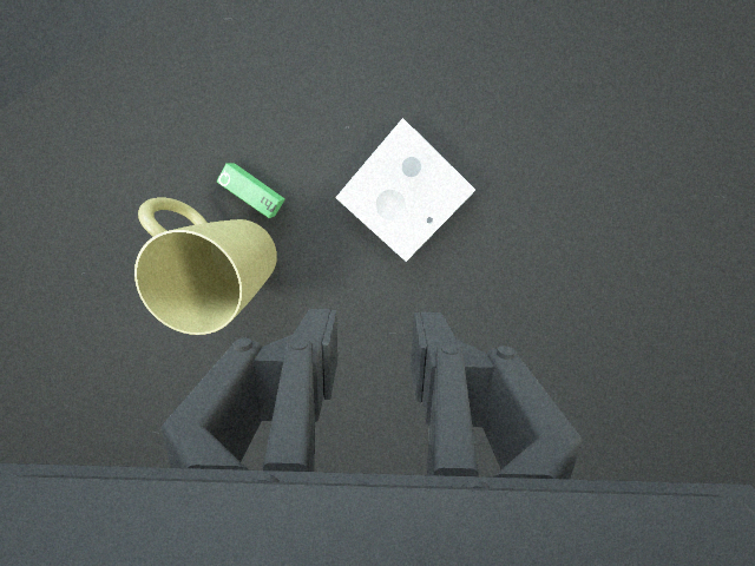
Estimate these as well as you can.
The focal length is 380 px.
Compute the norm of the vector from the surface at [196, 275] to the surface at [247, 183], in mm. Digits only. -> 96
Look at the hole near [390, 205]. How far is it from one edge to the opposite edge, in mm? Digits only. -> 26
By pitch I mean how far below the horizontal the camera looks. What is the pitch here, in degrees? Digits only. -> 72
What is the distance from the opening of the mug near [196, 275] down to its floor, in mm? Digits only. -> 97
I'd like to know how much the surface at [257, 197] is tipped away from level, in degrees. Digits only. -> 0
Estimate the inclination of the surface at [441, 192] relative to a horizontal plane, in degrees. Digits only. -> 0
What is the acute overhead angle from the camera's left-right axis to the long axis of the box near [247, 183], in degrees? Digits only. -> 35
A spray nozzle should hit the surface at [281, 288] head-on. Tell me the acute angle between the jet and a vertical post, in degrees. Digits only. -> 0
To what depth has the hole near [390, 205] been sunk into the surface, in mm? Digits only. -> 10
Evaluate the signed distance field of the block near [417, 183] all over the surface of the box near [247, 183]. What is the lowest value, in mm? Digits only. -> 50
